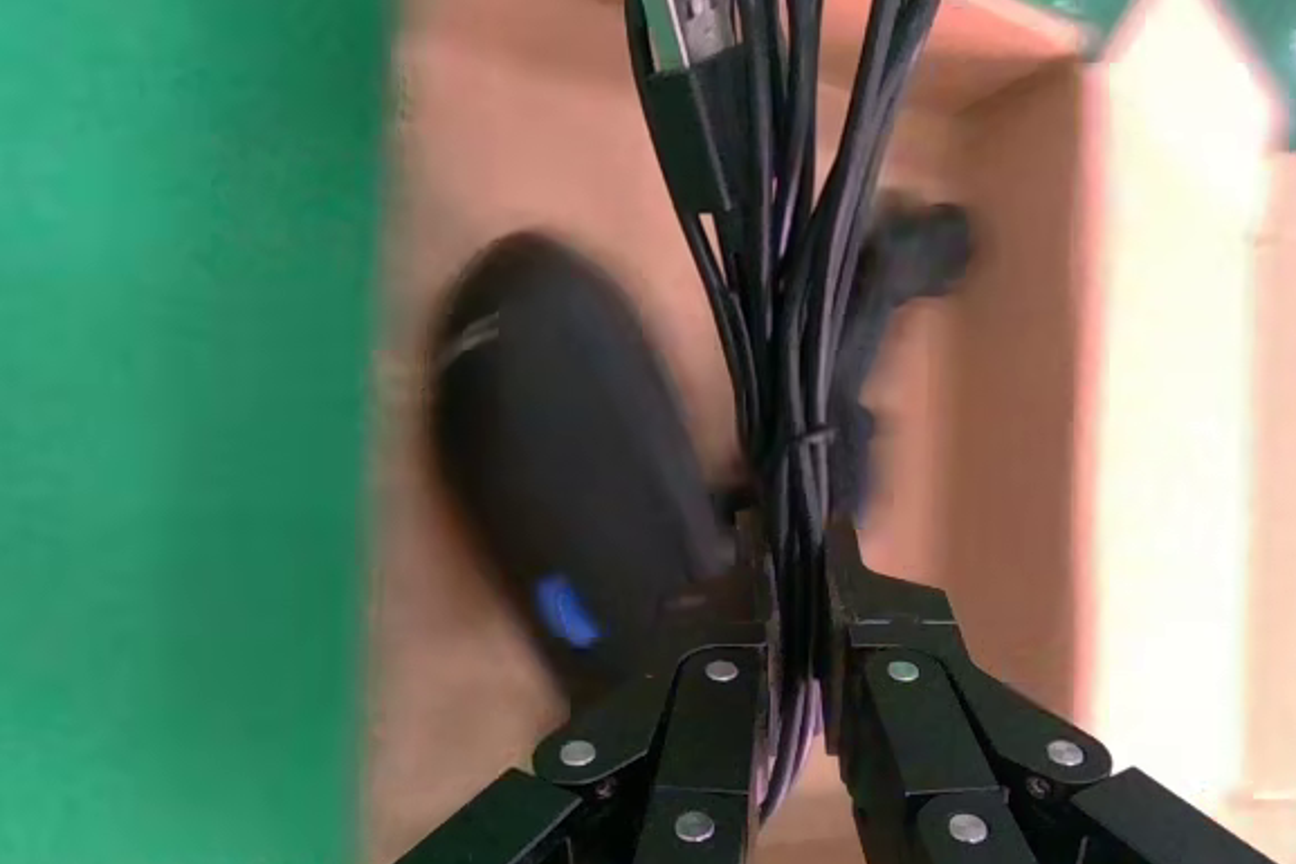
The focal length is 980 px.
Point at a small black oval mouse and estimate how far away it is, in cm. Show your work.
Location: (576, 519)
Endpoints: (461, 517), (675, 397)
Size in the image = sqrt((675 - 461)**2 + (517 - 397)**2) = 245 px
True size ~ 5.8 cm
Depth = focal length * true size / size in the image = 980 * 5.8 / 245 = 23.2 cm
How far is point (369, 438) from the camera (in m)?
0.219
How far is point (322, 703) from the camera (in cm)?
21.5
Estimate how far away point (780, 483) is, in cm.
13.8
